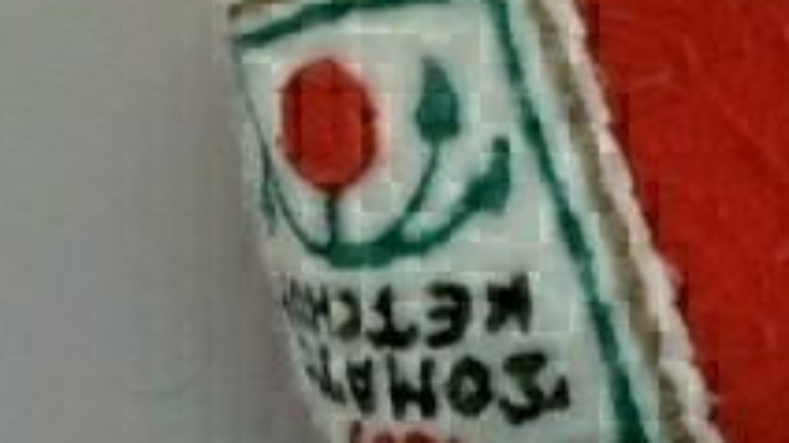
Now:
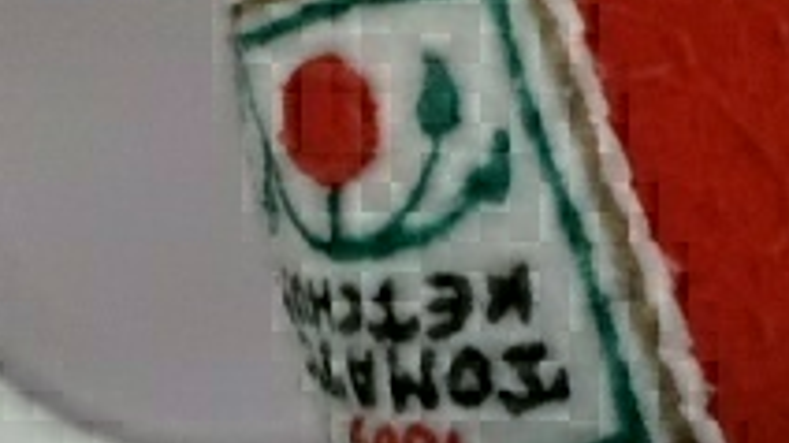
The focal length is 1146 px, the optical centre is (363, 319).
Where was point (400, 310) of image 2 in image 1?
moved
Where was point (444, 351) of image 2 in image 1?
moved
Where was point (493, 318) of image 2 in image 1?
moved
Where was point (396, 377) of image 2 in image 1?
moved
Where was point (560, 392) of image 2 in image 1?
moved
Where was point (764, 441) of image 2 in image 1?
moved
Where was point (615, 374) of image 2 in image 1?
moved
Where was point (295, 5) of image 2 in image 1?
moved
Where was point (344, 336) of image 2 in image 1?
moved
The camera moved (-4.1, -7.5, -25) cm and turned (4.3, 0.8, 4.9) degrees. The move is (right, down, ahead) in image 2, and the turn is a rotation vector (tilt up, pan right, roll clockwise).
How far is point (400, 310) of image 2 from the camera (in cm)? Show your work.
In image 1: it moved, so can't triangulate
Estimated depth ≈ 11.3 cm
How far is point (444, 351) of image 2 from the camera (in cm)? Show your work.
In image 1: it moved, so can't triangulate
Estimated depth ≈ 11.3 cm
